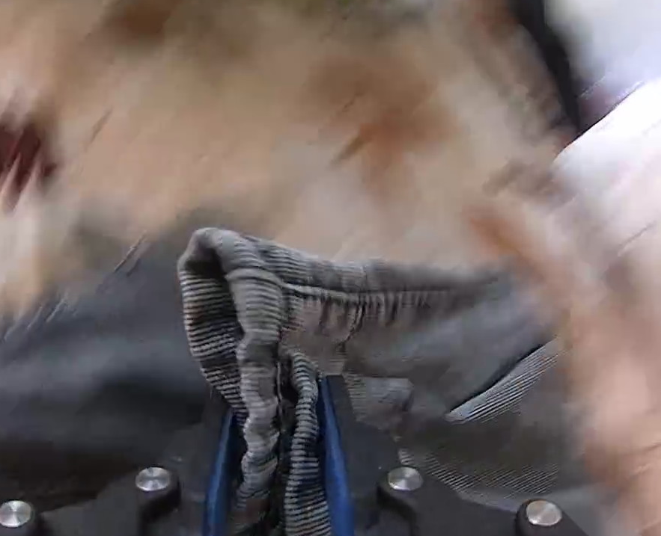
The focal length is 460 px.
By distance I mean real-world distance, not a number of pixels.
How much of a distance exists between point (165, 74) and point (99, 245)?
0.13m

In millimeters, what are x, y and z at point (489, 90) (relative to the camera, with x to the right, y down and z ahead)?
(169, -182, 432)

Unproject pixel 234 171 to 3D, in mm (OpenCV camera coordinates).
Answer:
(-52, -53, 243)

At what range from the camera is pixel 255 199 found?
24.1 centimetres

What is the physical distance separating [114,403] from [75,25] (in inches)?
9.75

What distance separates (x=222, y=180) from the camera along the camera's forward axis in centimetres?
23.7

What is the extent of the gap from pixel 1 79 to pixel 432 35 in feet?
1.40

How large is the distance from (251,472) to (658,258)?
14.47 inches

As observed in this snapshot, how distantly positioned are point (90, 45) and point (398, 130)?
0.750ft

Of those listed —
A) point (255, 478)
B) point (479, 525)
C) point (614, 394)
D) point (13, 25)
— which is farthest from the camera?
point (614, 394)

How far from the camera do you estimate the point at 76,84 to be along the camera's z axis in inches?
8.55

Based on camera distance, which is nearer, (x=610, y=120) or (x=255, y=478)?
(x=255, y=478)

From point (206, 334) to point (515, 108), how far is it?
43.3 cm

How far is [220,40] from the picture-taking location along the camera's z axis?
29.5cm

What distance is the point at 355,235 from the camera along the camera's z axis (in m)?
0.26

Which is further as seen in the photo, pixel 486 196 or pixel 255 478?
pixel 486 196

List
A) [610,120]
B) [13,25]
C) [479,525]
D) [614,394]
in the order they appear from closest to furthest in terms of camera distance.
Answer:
[479,525]
[13,25]
[614,394]
[610,120]

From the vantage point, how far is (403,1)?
48.2 cm

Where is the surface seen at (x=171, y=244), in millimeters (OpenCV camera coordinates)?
(-73, -11, 203)

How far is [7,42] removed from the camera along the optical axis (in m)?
0.20

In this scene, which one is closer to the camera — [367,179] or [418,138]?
[367,179]

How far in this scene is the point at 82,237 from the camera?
0.18m

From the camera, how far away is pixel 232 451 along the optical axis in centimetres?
9.1
